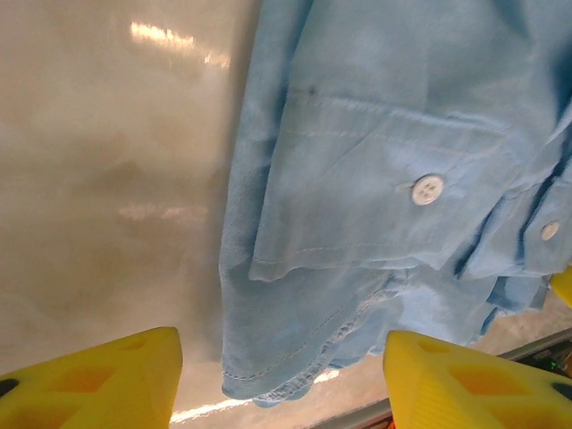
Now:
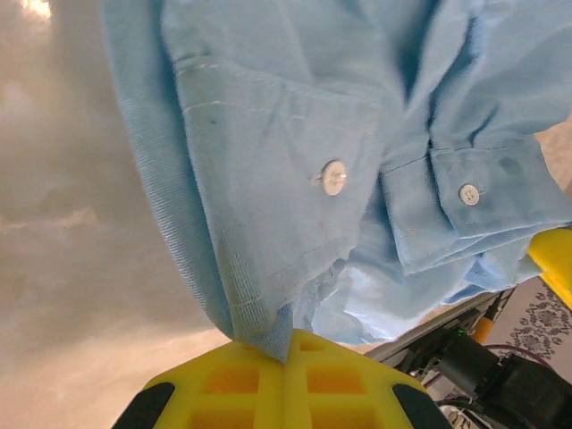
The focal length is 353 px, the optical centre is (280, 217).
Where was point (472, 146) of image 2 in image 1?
out of view
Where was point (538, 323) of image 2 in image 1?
out of view
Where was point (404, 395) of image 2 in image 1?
on the gripper
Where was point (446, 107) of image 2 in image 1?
out of view
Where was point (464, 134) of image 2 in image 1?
out of view
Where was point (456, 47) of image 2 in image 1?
out of view
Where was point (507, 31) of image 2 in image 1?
out of view
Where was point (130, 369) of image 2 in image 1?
hidden
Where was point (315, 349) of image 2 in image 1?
on the gripper
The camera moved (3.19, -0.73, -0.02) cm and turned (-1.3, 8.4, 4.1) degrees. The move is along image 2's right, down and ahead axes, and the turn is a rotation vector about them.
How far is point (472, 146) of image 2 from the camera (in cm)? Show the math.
Same point in image 1: out of view, so can't triangulate
Estimated depth: about 18.1 cm
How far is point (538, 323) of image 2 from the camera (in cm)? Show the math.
Same point in image 1: out of view, so can't triangulate
Estimated depth: about 65.1 cm
